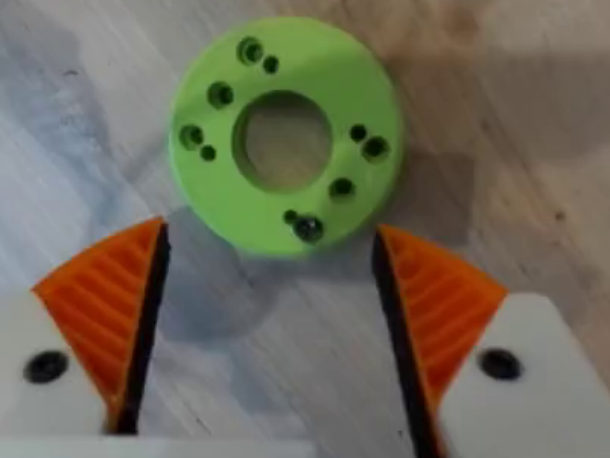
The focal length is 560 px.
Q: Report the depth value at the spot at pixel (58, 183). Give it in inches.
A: about 9.4 inches
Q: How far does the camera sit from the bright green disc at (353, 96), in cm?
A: about 20.0 centimeters
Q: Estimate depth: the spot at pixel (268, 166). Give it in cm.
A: about 22.6 centimeters
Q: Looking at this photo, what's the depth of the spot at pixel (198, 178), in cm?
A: about 21.2 centimeters
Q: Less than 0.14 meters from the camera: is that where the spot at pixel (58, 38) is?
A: nope
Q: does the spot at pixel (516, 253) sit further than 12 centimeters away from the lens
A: yep
